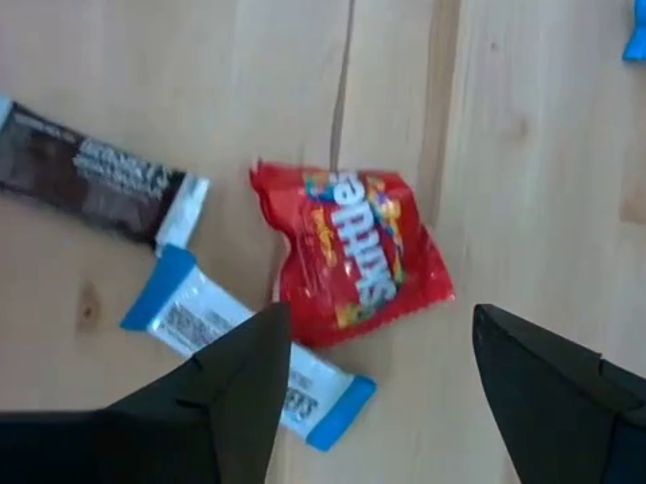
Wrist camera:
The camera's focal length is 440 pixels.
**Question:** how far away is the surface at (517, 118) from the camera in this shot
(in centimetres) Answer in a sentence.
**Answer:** The distance between the lens and the surface at (517, 118) is 18.0 centimetres.

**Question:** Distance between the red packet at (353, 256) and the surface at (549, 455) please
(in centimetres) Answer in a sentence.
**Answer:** The Euclidean distance from the red packet at (353, 256) to the surface at (549, 455) measures 8.7 centimetres.

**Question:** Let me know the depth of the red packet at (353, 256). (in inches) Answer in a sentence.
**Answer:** The z-distance from the camera to the red packet at (353, 256) is 5.8 inches.

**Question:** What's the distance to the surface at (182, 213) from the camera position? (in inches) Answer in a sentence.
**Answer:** Along the camera's viewing axis, the surface at (182, 213) is 6.1 inches out.

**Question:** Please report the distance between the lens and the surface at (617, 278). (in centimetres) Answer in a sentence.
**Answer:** From where the picture was taken, the surface at (617, 278) is about 19.0 centimetres away.

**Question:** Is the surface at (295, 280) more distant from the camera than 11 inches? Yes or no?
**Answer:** No.

